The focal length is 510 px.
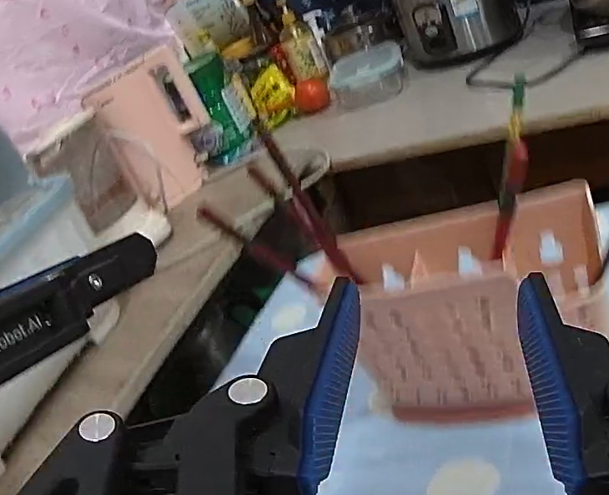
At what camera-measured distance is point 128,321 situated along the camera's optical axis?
2.005 feet

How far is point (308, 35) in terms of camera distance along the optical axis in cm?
114.6

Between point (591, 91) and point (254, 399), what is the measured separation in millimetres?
713

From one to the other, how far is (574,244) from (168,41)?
3.611 feet

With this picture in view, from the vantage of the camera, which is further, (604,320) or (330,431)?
(604,320)

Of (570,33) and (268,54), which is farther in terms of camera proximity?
(268,54)

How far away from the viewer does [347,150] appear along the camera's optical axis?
2.691ft

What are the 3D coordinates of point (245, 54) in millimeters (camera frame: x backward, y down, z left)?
(-1173, -447, 155)

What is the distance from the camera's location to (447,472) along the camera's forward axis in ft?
1.117

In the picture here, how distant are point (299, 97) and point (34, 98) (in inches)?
21.33

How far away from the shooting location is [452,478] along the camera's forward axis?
334 mm

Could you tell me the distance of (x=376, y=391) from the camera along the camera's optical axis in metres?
0.442

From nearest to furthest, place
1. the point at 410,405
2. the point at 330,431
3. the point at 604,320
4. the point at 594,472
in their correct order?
1. the point at 594,472
2. the point at 330,431
3. the point at 604,320
4. the point at 410,405

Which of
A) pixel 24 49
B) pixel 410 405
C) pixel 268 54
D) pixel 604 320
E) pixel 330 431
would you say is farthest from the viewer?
pixel 268 54

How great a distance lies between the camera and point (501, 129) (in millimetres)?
656

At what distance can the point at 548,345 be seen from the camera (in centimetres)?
8.7

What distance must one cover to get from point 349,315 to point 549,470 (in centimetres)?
27.2

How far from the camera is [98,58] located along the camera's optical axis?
0.944 meters

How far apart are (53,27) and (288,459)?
0.988m

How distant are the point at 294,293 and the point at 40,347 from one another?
1.675ft

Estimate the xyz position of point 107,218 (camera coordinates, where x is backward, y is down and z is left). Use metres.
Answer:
(-0.789, -0.035, 0.319)

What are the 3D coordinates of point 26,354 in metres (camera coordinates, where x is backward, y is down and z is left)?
(-0.124, 0.031, 0.077)

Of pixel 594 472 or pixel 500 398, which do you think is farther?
pixel 500 398
